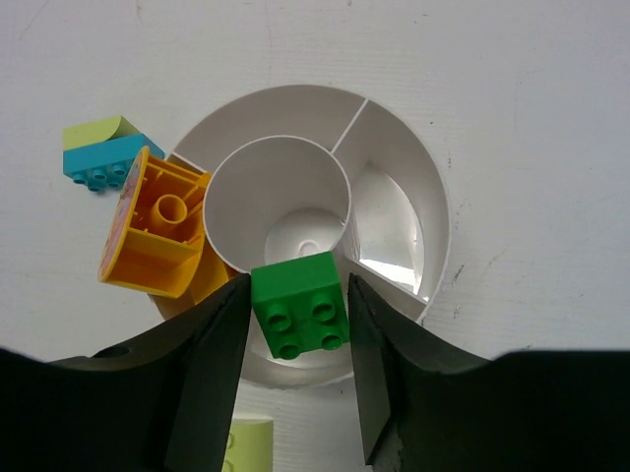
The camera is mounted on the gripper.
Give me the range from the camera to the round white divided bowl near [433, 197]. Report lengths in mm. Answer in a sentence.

The round white divided bowl near [433, 197] appears at a camera distance of 186 millimetres.

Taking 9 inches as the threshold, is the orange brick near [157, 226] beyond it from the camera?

no

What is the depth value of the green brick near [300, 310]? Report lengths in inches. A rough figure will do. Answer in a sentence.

The green brick near [300, 310] lies at roughly 5 inches from the camera.

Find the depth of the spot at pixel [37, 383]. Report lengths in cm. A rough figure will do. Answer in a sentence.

The spot at pixel [37, 383] has a depth from the camera of 4 centimetres.

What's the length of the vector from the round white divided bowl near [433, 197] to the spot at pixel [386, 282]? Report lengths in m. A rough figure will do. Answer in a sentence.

The Euclidean distance from the round white divided bowl near [433, 197] to the spot at pixel [386, 282] measures 0.05 metres.

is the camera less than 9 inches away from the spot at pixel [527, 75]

no

